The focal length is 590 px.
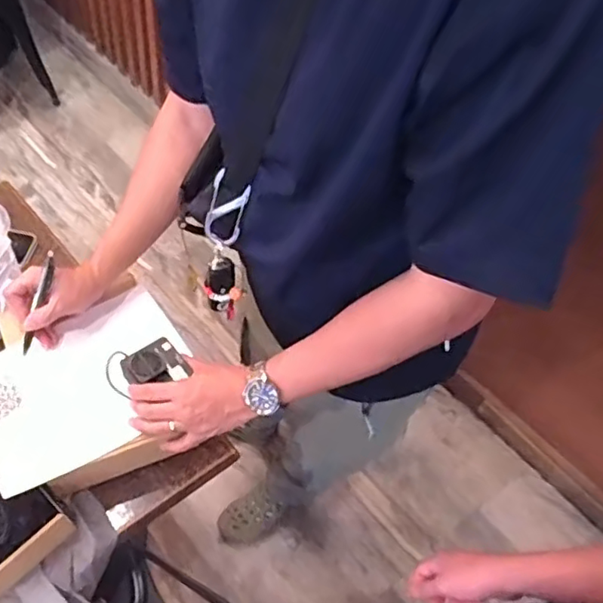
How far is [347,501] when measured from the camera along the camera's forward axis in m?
1.429

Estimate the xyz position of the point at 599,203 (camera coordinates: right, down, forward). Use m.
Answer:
(0.494, -0.145, 1.156)

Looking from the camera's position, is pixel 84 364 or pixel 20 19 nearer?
pixel 84 364

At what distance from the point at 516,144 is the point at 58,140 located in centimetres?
190.3

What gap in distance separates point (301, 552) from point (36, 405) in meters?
0.877

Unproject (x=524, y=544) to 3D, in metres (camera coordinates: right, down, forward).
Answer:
(0.523, 0.582, 1.391)

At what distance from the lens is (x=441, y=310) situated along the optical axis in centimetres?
54.7

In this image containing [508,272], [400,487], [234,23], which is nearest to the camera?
[508,272]

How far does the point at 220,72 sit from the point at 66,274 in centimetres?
30.4

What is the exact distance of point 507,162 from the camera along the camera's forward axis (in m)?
0.478

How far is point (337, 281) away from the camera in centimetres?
60.3

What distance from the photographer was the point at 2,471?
2.050ft

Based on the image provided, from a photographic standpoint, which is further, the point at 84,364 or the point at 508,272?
the point at 84,364

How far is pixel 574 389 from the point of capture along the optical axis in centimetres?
140.4

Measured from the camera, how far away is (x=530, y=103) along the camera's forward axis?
1.480 ft

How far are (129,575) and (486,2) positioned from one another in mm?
892

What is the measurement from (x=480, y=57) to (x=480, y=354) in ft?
3.844

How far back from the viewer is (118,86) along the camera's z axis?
219.9cm

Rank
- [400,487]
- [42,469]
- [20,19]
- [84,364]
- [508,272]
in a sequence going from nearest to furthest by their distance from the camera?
1. [508,272]
2. [42,469]
3. [84,364]
4. [400,487]
5. [20,19]

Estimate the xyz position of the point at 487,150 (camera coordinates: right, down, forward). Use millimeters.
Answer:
(124, -97, 471)

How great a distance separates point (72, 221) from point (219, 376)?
1409 millimetres

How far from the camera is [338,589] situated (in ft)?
4.289

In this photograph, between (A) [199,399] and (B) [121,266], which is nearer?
(A) [199,399]
